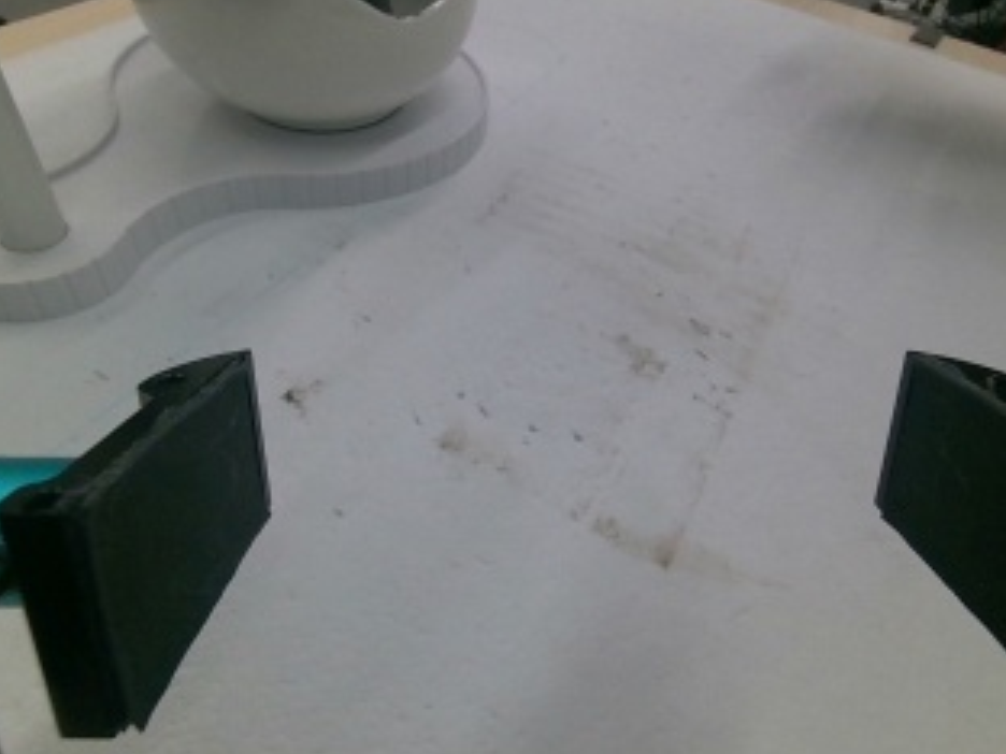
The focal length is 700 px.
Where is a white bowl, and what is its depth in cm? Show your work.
Position in the image: (301, 56)
Opposite edges: (172, 58), (453, 58)
Apparent span = 453 − 172 = 281 px
Physical span ≈ 10.5 cm
Distance = focal length × physical span ÷ apparent span = 700 × 10.5 ÷ 281 = 26.2 cm
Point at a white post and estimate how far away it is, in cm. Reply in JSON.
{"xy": [27, 223], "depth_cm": 22.0}
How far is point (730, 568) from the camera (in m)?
0.194
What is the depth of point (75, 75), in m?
0.325
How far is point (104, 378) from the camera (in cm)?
20.9
